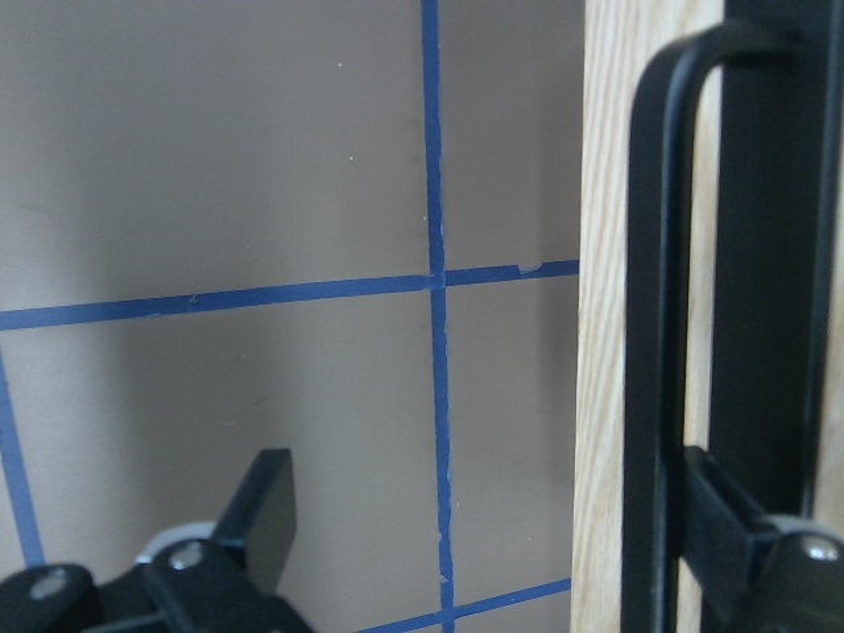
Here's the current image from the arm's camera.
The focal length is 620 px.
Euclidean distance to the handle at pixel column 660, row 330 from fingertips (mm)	60
